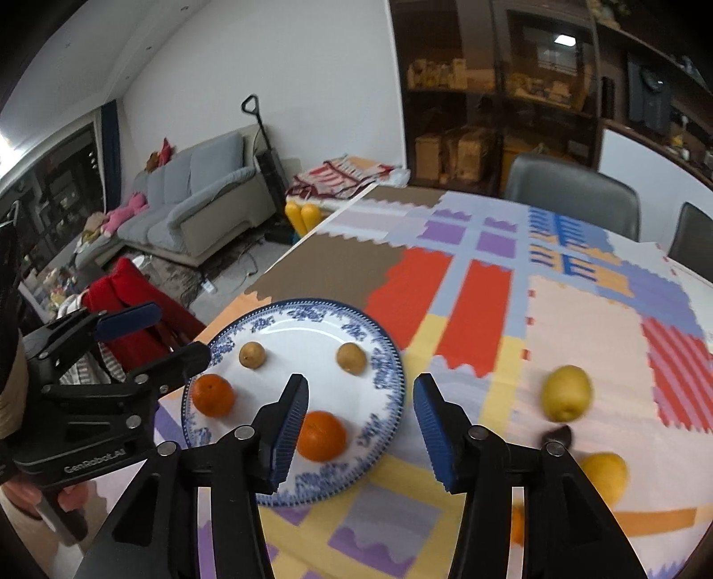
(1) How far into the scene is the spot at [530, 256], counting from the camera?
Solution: Estimated at 341 millimetres.
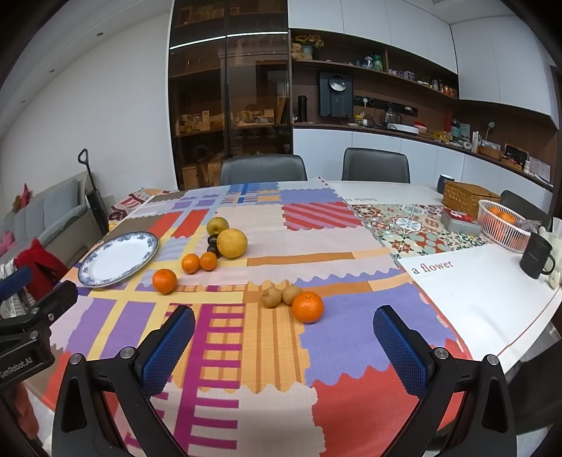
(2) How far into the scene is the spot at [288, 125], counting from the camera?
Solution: Estimated at 1262 millimetres.
